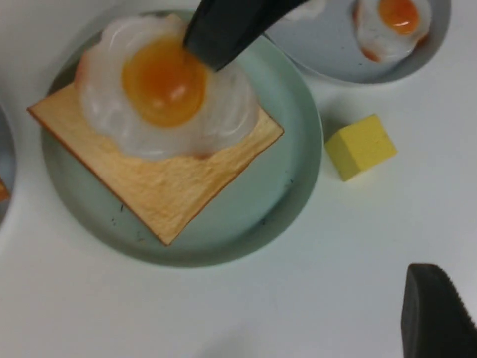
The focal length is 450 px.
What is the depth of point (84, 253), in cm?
29.5
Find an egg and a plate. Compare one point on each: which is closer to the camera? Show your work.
Egg: pixel (173, 108), depth ≈ 22.5 cm
Plate: pixel (253, 210), depth ≈ 33.0 cm
Comparison: 22.5 < 33.0
Answer: egg
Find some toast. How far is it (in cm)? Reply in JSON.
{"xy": [167, 189], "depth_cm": 29.6}
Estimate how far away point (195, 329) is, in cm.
30.1
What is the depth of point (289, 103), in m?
0.355
